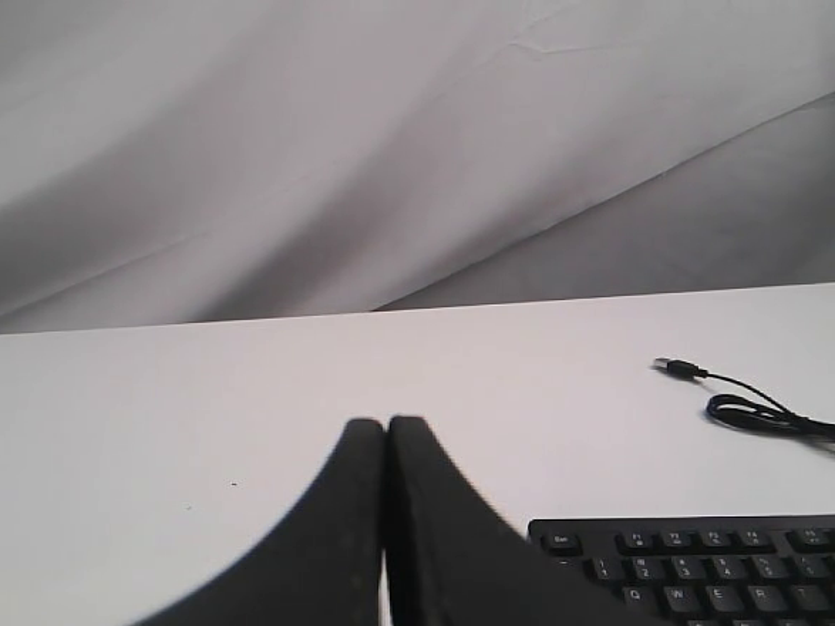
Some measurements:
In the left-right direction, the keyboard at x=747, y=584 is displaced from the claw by fifteen centimetres to the right.
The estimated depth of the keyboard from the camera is twenty-nine centimetres.
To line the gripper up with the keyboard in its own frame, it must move fourteen centimetres down.
